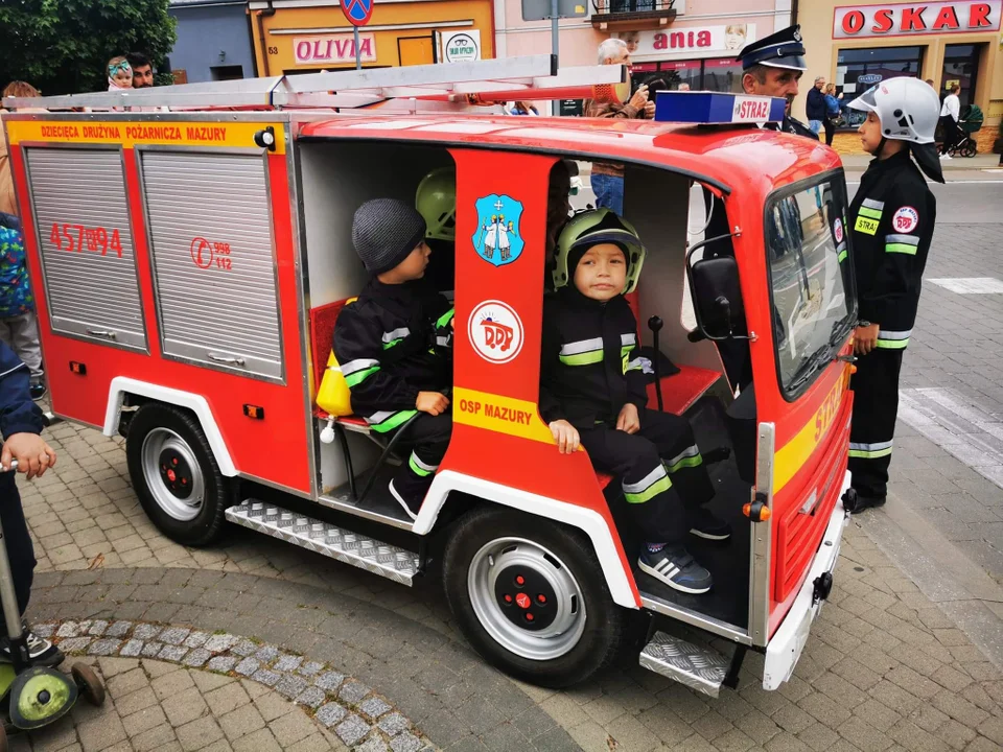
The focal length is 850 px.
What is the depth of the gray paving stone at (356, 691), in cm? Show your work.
Edges: (341, 685), (363, 698)
True size ≈ 10.6 cm
Apparent size = √((363 − 341)² + (698 − 685)²) = 26 px
Distance = focal length × true size / apparent size = 850 × 10.6 / 26 = 346.5 cm
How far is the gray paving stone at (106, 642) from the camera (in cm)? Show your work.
Edges: (108, 629), (90, 654)
True size ≈ 14.2 cm
Apparent size = √((108 − 90)² + (654 − 629)²) = 31 px
Distance = focal length × true size / apparent size = 850 × 14.2 / 31 = 389.4 cm
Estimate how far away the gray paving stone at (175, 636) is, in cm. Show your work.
Edges: (160, 635), (188, 635)
True size ≈ 13.4 cm
Apparent size = 188 − 160 = 28 px
Distance = focal length × true size / apparent size = 850 × 13.4 / 28 = 406.8 cm
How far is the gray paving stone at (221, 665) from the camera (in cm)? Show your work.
Edges: (208, 662), (234, 665)
True size ≈ 11.7 cm
Apparent size = √((234 − 208)² + (665 − 662)²) = 26 px
Distance = focal length × true size / apparent size = 850 × 11.7 / 26 = 382.5 cm
